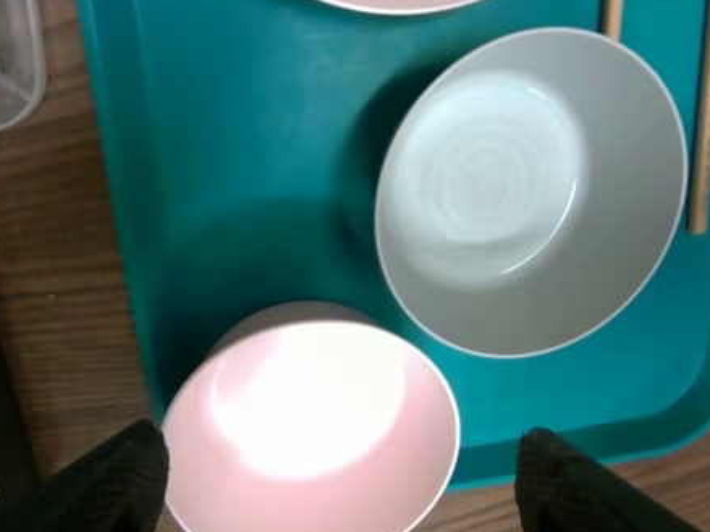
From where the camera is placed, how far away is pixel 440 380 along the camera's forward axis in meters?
0.204

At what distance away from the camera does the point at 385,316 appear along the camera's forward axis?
24.7 centimetres

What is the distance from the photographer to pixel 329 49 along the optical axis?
204 millimetres

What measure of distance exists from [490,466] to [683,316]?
0.130 meters

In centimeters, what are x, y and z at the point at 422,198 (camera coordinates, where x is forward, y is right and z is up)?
(22.7, 2.9, 2.9)

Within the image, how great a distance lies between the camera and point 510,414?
0.920 ft

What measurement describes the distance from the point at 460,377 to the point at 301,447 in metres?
0.085

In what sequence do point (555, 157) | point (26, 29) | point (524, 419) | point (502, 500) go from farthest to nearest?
point (502, 500) > point (524, 419) > point (555, 157) > point (26, 29)

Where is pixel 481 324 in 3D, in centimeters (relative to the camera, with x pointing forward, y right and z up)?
(22.1, 5.3, -2.4)

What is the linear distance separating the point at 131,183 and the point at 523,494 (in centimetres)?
17.2

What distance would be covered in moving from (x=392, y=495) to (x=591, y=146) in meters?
0.176

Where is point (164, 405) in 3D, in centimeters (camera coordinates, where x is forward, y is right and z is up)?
(22.4, -8.2, -6.0)

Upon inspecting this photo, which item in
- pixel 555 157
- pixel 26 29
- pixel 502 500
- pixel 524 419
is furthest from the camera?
pixel 502 500

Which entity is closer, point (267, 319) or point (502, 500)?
point (267, 319)

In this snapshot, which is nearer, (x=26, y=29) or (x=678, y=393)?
(x=26, y=29)

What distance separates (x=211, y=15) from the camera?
0.631 feet

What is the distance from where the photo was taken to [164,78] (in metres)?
0.196

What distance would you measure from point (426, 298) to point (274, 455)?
10.5cm

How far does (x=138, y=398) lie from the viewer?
0.239 metres

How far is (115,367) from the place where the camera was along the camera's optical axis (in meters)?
0.232

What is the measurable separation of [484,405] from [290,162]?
16.0cm

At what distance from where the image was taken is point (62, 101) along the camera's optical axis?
0.194 meters

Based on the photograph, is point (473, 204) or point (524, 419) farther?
point (524, 419)
